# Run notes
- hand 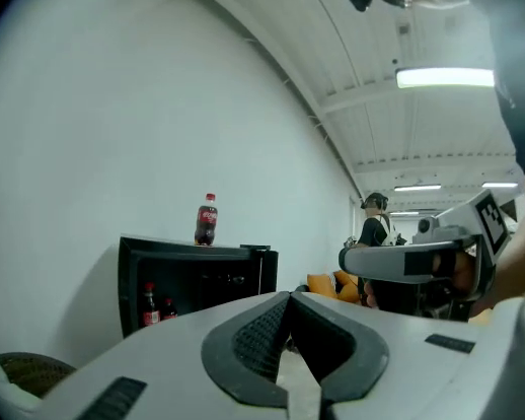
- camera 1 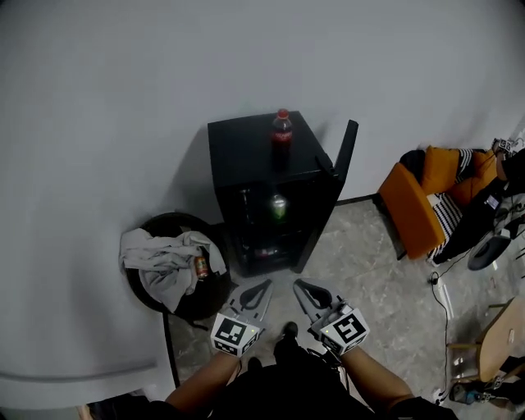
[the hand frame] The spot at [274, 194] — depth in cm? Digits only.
119.2
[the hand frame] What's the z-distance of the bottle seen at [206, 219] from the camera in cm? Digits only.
44.5
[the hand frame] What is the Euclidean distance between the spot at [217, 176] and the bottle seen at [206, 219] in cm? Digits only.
46.0
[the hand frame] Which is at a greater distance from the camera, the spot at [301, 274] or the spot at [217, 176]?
spot at [301, 274]
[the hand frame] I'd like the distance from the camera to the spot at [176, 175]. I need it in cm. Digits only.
68.2
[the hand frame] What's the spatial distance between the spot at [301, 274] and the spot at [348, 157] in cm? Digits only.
243.3
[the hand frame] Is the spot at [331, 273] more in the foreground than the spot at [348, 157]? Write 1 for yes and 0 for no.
1
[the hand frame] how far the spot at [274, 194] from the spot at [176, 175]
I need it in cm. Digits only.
71.0
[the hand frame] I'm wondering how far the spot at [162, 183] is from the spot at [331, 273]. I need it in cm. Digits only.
227.3
